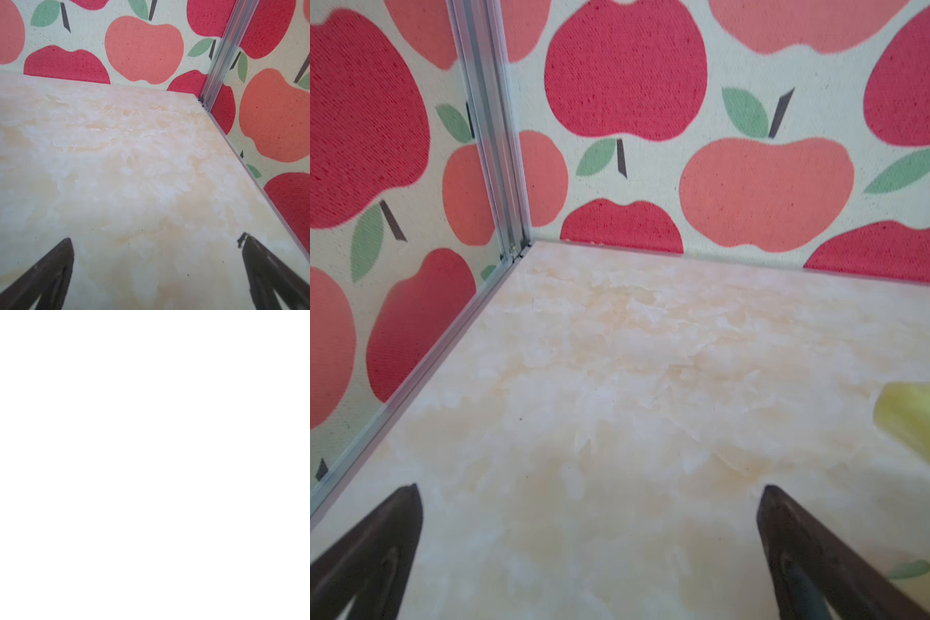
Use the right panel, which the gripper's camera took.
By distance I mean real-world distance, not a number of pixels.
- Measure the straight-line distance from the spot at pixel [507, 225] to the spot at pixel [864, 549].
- 487 millimetres
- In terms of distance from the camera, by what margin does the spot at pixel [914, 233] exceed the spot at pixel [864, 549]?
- 206 millimetres
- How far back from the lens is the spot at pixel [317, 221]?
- 245 millimetres
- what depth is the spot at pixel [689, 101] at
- 394 millimetres
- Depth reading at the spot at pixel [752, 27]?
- 349 millimetres
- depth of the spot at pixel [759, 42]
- 354 millimetres
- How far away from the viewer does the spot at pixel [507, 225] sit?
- 501 millimetres
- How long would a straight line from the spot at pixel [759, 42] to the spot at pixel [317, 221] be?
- 427 millimetres
